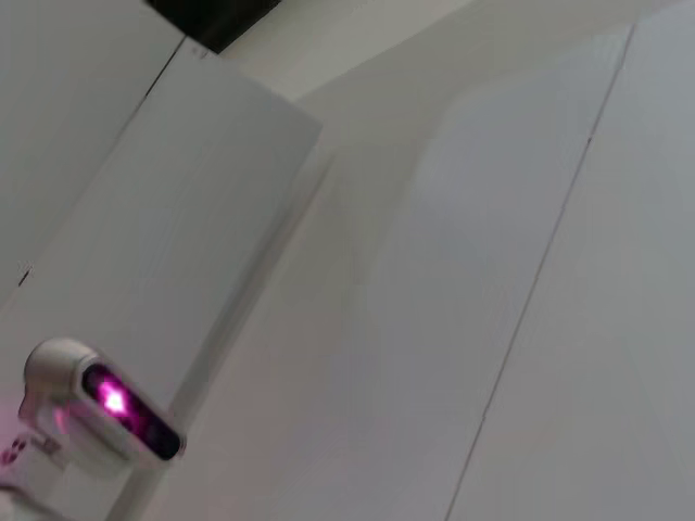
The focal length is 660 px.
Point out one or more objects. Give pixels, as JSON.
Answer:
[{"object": "pink light", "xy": [114, 402]}]

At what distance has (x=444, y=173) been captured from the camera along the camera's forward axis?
2.719ft

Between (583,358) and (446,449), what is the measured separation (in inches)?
6.09

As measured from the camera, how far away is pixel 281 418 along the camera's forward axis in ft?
2.70

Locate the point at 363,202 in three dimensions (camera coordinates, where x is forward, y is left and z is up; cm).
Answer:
(93.9, -1.2, 8.6)

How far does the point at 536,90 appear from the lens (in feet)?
2.54

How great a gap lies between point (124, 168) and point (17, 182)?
138 mm

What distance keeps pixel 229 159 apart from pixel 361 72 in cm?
31.7

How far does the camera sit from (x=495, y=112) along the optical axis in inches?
32.05

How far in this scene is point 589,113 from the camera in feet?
2.28

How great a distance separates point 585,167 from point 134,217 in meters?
0.62

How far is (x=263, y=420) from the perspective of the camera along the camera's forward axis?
848 millimetres

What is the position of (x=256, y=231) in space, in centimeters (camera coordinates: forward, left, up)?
(102.4, 15.3, 4.8)

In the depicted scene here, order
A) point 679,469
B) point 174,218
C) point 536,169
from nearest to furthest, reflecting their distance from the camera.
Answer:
point 679,469 → point 536,169 → point 174,218

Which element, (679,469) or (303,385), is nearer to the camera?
(679,469)

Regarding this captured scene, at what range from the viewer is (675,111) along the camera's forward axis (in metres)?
0.61

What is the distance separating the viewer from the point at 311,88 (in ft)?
4.32

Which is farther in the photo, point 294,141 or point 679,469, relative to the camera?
point 294,141
